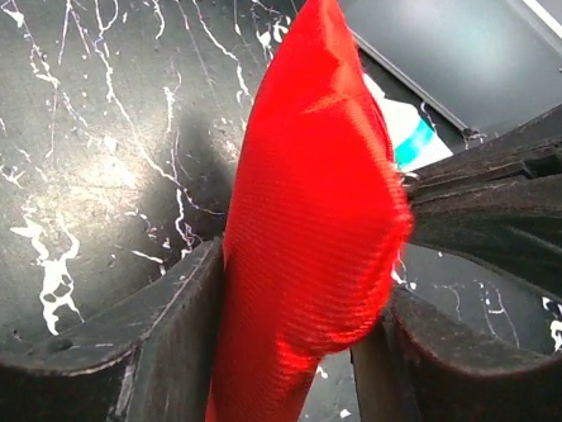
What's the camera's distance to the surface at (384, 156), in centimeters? 9.6 cm.
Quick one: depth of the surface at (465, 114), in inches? 14.5 in.
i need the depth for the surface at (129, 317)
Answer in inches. 3.5 in.
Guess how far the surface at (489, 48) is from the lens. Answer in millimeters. 300 mm.
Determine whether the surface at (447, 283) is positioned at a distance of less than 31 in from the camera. Yes.
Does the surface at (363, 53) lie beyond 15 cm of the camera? Yes.
